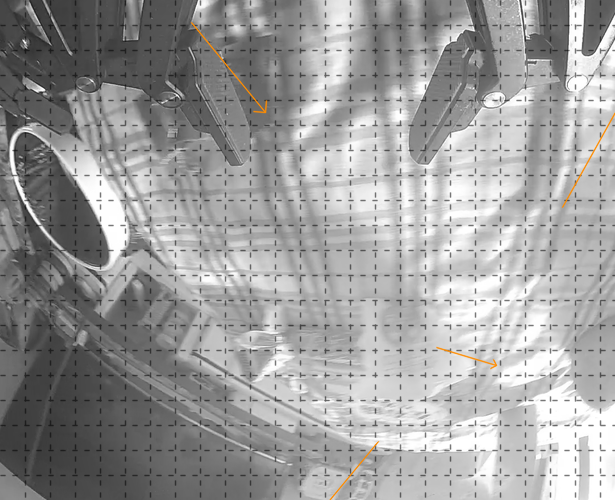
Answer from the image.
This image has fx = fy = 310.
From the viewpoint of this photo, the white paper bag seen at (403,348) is 20.0 centimeters away.
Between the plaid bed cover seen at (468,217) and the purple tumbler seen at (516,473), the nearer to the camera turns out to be the plaid bed cover.
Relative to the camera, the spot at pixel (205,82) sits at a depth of 7.0 centimeters.
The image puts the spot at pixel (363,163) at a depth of 15.6 centimeters.
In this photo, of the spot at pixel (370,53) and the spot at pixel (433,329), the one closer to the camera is the spot at pixel (370,53).
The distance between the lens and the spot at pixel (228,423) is 110.5 centimeters.
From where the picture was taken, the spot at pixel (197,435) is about 107.9 centimeters away.
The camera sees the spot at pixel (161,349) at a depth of 117.8 centimeters.
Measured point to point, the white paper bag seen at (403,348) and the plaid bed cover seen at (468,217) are 9.9 centimeters apart.
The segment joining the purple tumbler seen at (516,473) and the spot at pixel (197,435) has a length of 121.9 centimeters.
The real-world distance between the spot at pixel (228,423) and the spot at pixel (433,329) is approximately 119.5 centimeters.
